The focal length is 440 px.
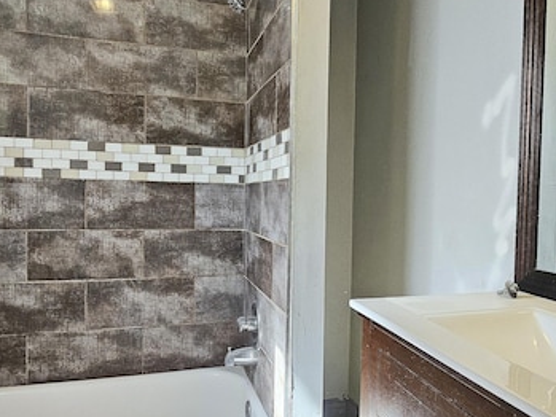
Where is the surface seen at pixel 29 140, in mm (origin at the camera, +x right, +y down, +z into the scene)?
(-1117, -306, 1985)

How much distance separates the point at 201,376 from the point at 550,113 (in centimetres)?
182

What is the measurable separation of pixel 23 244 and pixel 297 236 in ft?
4.29

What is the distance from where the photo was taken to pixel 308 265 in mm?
1551

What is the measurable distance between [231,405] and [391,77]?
1710mm

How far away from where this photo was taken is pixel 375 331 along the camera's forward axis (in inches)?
44.4

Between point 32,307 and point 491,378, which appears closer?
point 491,378

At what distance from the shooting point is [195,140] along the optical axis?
7.21ft

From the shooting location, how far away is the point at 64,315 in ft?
6.79

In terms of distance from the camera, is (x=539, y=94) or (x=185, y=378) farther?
(x=185, y=378)

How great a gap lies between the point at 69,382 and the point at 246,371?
81cm

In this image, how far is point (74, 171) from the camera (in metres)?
2.04

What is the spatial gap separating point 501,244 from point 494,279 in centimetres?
12

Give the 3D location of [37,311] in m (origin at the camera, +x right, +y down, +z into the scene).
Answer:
(-1.10, 0.47, 2.04)

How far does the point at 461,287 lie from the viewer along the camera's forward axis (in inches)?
62.1

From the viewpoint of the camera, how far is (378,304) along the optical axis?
1.16m

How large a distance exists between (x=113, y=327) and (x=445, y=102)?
5.81ft

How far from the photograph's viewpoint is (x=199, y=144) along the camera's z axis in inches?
86.8

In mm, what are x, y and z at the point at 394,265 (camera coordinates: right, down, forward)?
(531, 257, 2044)

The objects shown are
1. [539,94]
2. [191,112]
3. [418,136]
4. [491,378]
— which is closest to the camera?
[491,378]

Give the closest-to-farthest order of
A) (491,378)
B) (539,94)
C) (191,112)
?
(491,378)
(539,94)
(191,112)

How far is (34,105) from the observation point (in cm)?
199
